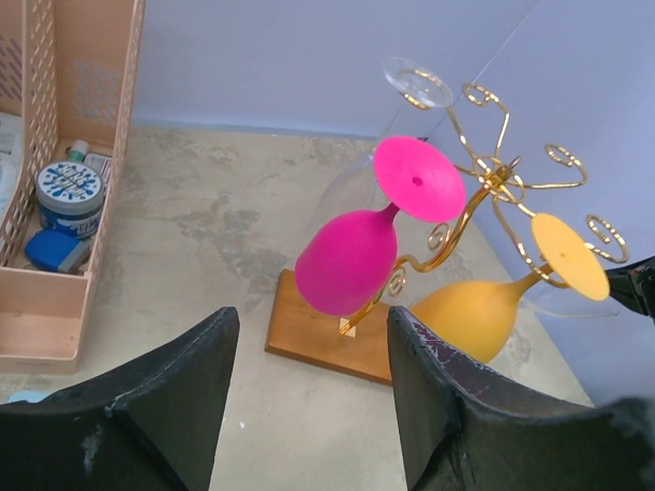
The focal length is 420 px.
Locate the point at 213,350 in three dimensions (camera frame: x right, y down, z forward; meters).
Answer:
(-0.032, 0.029, 0.117)

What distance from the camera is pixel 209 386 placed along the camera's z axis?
113 mm

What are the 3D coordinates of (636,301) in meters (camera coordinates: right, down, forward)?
(0.369, 0.067, 0.486)

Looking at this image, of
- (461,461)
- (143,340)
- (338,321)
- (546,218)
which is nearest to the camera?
(461,461)

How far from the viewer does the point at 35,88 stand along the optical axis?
1.354ft

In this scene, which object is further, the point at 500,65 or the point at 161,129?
the point at 500,65

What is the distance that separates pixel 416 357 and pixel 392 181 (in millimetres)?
199

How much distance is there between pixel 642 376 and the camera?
706 mm

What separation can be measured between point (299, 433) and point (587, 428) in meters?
0.495

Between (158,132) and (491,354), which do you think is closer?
(491,354)

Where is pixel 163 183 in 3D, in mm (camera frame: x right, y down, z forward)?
(-237, -89, 606)

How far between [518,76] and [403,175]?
28.31 inches

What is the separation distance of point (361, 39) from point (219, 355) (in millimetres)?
720

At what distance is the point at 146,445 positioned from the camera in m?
0.075

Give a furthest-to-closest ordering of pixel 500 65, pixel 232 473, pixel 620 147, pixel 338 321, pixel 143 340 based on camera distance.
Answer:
pixel 500 65 > pixel 620 147 > pixel 338 321 > pixel 143 340 > pixel 232 473

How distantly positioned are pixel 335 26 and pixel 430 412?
0.711 m

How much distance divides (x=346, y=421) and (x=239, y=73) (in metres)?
0.555

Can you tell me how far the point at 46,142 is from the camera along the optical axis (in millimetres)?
491

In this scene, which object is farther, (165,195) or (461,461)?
(165,195)

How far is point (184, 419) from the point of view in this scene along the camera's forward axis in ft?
0.309

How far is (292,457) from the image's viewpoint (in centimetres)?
46.9

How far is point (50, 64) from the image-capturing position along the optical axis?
457 mm

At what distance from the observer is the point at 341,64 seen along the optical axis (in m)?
0.750
